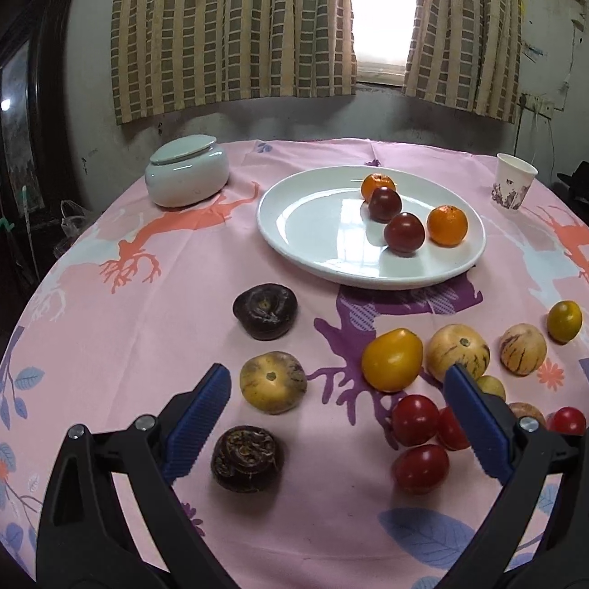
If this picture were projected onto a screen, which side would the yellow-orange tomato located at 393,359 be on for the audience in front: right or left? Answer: Right.
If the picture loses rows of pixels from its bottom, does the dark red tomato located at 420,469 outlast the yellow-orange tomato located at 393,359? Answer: No.
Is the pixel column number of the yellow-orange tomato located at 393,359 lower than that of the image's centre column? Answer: No.
